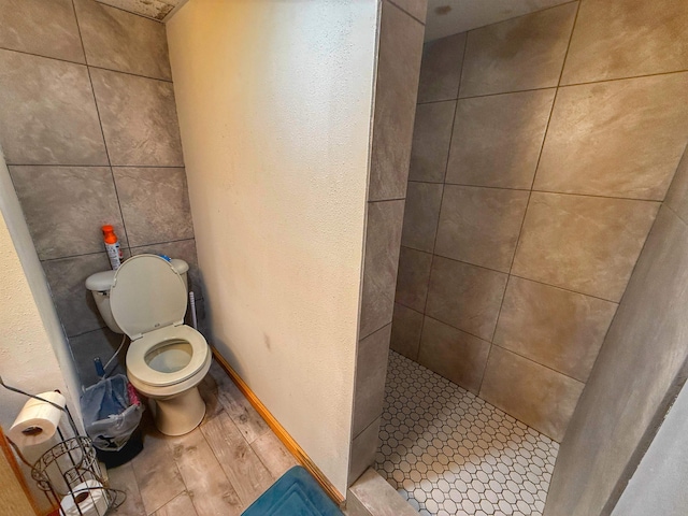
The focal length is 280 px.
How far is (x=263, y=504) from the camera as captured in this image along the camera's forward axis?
1.14m

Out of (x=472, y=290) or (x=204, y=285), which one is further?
(x=204, y=285)

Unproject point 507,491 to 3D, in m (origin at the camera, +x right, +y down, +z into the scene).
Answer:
(0.69, 0.98, 1.18)

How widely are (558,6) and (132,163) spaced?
2.05 metres

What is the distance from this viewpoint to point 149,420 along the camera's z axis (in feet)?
5.01

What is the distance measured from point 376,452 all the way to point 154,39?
7.61 feet

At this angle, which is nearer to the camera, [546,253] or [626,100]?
[626,100]

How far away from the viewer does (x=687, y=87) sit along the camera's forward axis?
0.89 m

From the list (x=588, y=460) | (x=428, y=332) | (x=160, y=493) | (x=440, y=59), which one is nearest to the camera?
(x=588, y=460)

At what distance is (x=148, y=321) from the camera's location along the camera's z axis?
5.02ft

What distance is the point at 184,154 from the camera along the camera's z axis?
1.62 metres

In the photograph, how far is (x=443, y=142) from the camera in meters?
1.52

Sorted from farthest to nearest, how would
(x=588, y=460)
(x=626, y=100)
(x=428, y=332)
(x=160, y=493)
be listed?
(x=428, y=332), (x=160, y=493), (x=626, y=100), (x=588, y=460)

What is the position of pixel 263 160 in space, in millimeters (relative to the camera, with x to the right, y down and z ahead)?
(-293, -355, 1027)

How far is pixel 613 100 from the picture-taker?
1.03 m

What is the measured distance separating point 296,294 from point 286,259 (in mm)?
134

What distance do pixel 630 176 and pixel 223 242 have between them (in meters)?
1.75

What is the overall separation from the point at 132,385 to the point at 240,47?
1.56m

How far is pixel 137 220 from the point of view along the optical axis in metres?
1.57

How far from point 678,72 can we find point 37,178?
2.51m

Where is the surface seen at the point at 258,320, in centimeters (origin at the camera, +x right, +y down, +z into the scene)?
(-41, 30, 134)

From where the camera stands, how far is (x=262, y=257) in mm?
1176

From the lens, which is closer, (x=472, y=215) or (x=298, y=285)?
(x=298, y=285)
